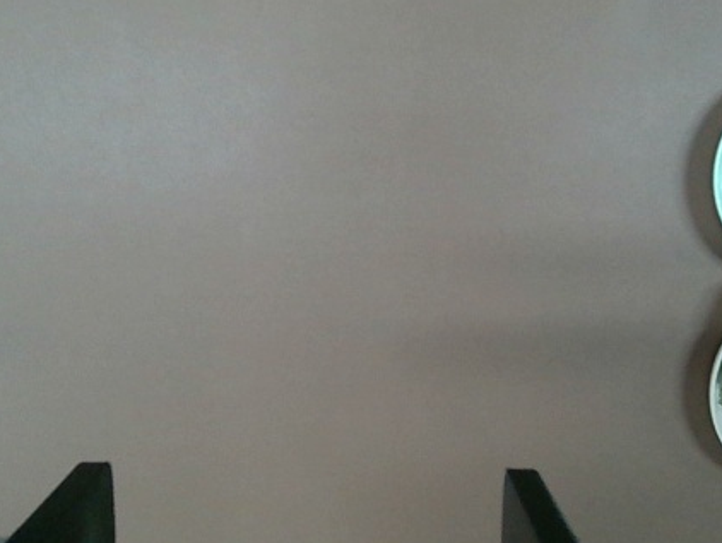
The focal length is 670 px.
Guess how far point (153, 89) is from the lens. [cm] 59.4 cm
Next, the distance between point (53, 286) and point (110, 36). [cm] 23.7 cm
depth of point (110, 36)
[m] 0.587 m
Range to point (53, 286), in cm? 62.0 cm
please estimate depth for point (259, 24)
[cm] 58.6 cm
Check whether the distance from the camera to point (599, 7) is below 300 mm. no
